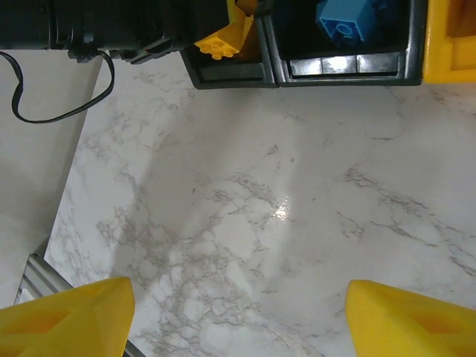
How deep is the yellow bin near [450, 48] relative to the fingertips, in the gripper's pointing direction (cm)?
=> The yellow bin near [450, 48]: 13.4 cm.
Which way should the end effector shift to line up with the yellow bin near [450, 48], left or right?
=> Confirmed: right.
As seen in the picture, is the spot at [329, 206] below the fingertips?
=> No.
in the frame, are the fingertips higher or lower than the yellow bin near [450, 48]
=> In the frame, the fingertips appear lower than the yellow bin near [450, 48].
